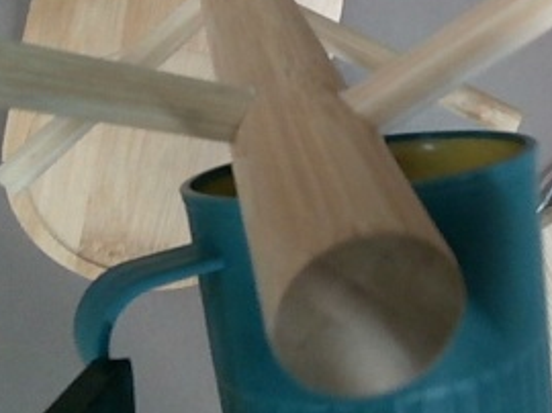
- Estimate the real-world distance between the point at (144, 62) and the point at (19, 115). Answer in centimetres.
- About 7.6 cm apart.
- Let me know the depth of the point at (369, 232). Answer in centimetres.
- 10.2 cm.
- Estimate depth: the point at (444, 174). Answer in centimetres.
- The point at (444, 174) sits about 14.2 cm away.
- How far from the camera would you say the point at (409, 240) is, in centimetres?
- Somewhere near 10.2 cm.
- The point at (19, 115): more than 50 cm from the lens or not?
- no
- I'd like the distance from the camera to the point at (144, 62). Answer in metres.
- That's 0.332 m.
